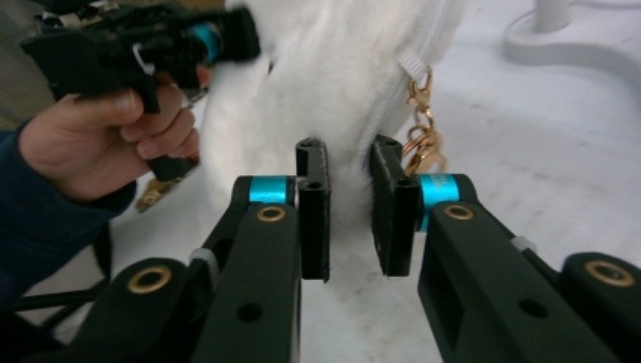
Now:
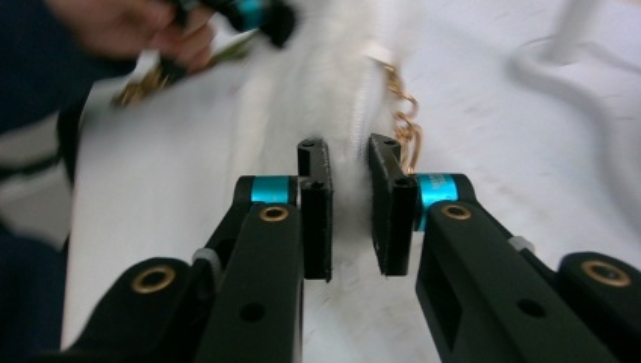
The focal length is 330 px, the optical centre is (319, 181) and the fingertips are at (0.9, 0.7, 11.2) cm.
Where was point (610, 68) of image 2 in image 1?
[613, 15]
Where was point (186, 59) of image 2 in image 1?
[177, 152]
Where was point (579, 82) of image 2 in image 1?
[584, 39]
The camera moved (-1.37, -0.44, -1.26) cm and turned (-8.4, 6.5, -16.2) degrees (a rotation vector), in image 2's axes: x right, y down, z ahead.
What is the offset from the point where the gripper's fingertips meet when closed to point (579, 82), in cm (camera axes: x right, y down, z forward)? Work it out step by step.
Match in image 1: (584, 39)
Lens distortion: small
Without the rotation = (584, 39) rotated by (8.4, -6.5, 16.2) degrees = (574, 69)
Disparity in y = 69 - 82 = -13 px
Pixels from centre = 69 - 181 = -112 px
Depth = (focal length * move down - pixels from centre * move ahead) / disparity = (330 * (-0.44) - (-112) * (-1.26)) / (-13) = (-145.2 - 141.12) / (-13) = -286.32 / (-13) = 22.0 cm
Right of the camera: about 17.5 cm
Down from the camera: about -6.7 cm
From the fingertips = (right, down, depth) - fingertips = (17.5, -6.7, 22.0) - (0.9, 0.7, 11.2) = (16.6, -7.4, 10.8) cm
Between the fingers? no
